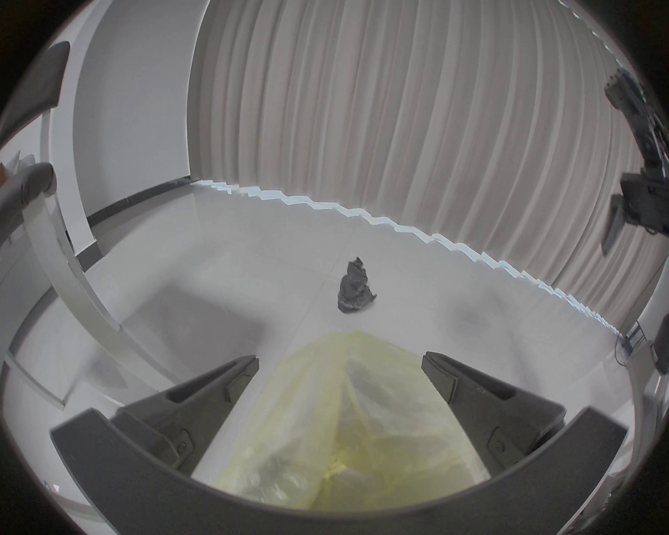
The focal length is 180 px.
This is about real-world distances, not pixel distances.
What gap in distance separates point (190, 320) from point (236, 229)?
0.562 metres

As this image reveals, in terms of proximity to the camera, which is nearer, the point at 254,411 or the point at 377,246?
the point at 254,411

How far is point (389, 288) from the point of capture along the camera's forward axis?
2.149 feet

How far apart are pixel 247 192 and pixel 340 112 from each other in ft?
3.137

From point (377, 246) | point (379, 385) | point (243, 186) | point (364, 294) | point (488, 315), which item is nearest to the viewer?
point (379, 385)

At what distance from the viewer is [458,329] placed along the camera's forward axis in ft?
1.759

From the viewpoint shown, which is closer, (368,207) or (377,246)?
(377,246)

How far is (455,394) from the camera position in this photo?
0.205ft

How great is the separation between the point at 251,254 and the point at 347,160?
84.2 centimetres

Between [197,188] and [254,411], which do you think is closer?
[254,411]

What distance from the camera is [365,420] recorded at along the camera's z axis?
29.6 cm

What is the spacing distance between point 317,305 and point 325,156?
0.979 metres

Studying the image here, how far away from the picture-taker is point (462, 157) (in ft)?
2.618

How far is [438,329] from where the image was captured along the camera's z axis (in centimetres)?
52.6

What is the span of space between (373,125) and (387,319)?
107.1 centimetres

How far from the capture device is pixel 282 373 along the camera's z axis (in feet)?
1.183

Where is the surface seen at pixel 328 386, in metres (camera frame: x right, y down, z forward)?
(-0.016, 0.260, 0.357)

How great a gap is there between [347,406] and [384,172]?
1.130 meters

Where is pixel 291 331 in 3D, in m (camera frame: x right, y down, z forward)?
(-0.116, 0.165, 0.455)

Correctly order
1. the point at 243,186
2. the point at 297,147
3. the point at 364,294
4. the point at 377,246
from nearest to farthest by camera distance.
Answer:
the point at 364,294, the point at 377,246, the point at 297,147, the point at 243,186

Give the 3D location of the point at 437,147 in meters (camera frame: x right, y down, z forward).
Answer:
(0.591, -0.701, 0.835)

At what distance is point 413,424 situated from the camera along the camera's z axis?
289mm

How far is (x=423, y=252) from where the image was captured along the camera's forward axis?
956 mm
